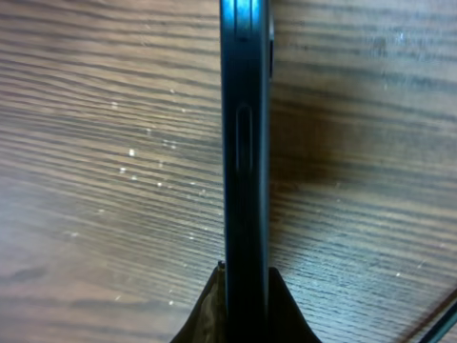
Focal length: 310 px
fingertip-to-phone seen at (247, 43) distance: 7.1 cm
